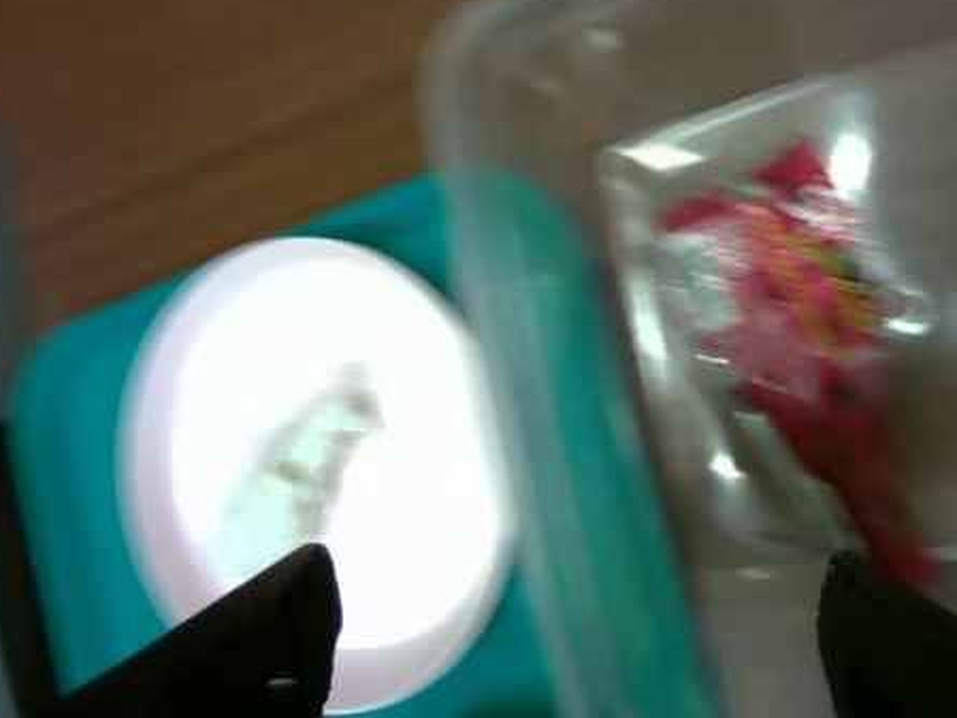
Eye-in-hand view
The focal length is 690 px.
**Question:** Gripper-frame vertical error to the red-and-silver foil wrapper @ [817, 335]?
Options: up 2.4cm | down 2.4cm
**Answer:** down 2.4cm

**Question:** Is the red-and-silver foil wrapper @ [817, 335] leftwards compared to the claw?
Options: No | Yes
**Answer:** No

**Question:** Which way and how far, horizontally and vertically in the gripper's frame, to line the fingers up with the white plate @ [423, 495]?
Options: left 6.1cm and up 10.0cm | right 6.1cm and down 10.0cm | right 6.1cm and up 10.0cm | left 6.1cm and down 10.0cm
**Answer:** left 6.1cm and down 10.0cm

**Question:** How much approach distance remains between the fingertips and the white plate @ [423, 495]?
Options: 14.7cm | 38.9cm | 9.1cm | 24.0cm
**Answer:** 14.7cm

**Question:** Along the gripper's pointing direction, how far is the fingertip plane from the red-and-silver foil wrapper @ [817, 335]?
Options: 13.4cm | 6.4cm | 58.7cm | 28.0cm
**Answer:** 13.4cm

